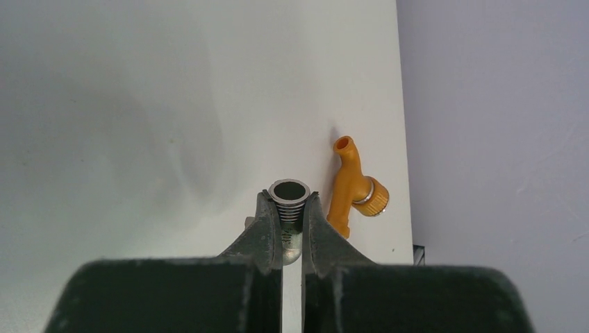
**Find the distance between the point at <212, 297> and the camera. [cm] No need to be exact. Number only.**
3

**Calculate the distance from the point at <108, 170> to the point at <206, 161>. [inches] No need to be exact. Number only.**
2

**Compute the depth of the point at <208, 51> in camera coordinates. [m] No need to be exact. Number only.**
0.18

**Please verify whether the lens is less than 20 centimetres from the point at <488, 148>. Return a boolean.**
false

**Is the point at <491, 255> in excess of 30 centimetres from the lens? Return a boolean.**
true

